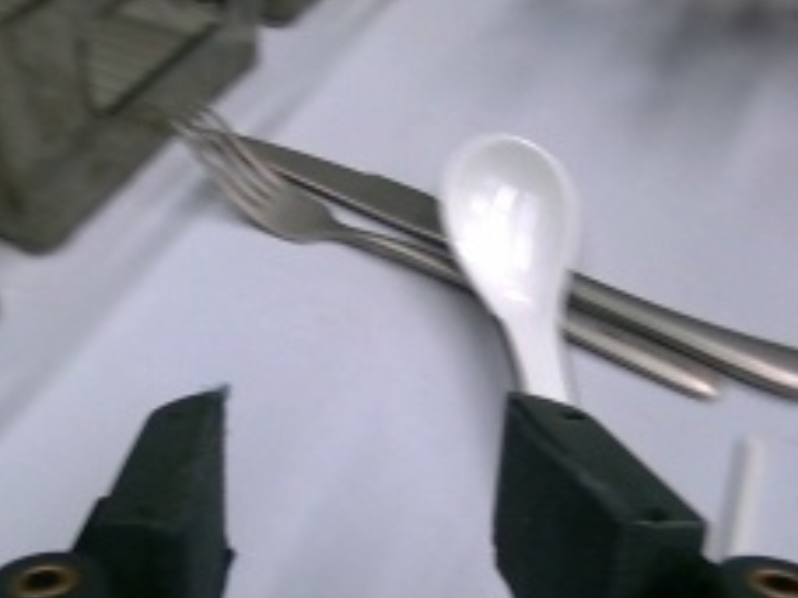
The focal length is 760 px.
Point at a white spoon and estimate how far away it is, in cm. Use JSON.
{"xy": [512, 215], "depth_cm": 23.7}
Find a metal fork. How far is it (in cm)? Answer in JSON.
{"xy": [285, 211], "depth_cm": 26.8}
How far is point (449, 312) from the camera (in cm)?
24.3
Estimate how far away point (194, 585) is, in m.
0.08
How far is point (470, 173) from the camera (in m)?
0.24
